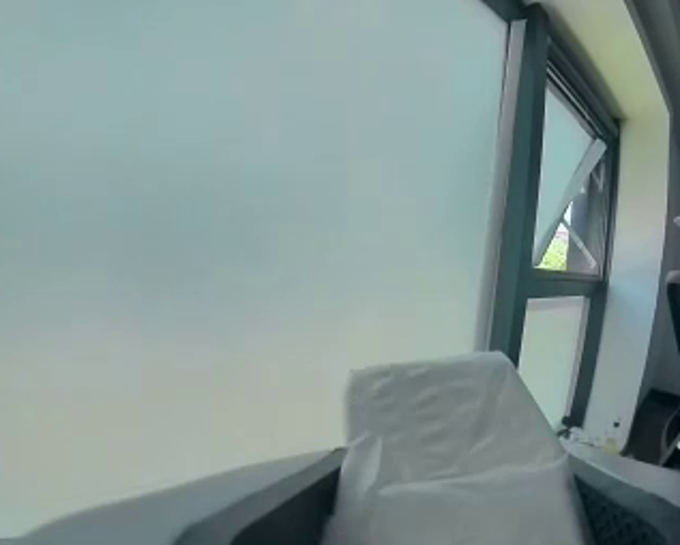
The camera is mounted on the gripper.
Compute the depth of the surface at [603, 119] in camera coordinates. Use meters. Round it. 1.05 meters
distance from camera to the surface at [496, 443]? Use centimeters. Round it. 8 centimeters
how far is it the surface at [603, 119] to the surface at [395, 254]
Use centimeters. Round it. 126 centimeters
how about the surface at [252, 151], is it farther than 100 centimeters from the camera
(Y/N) N
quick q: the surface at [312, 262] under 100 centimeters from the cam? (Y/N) Y
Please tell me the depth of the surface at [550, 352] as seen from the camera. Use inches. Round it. 46 inches
